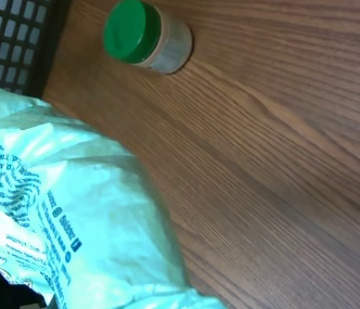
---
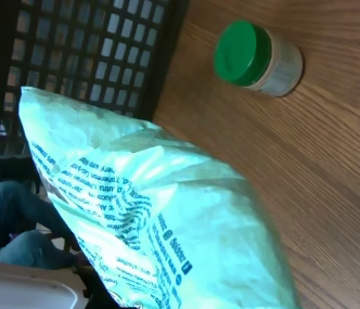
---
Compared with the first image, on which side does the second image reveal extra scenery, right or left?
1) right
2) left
2)
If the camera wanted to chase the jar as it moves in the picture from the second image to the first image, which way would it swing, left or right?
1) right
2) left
2)
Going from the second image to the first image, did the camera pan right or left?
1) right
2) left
1)
